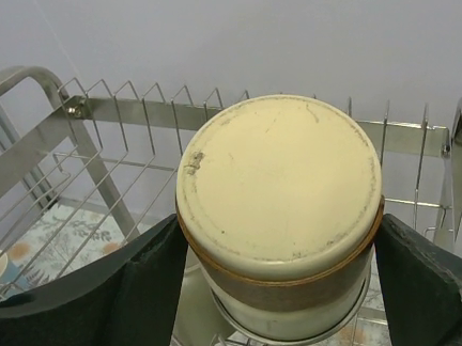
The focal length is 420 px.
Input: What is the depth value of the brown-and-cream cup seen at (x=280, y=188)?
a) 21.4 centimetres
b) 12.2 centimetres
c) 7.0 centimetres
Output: b)
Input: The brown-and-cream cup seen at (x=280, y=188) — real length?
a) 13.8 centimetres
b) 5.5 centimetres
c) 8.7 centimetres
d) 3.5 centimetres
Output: c)
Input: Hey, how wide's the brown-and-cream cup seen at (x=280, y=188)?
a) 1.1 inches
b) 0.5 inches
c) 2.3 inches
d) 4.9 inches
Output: c)
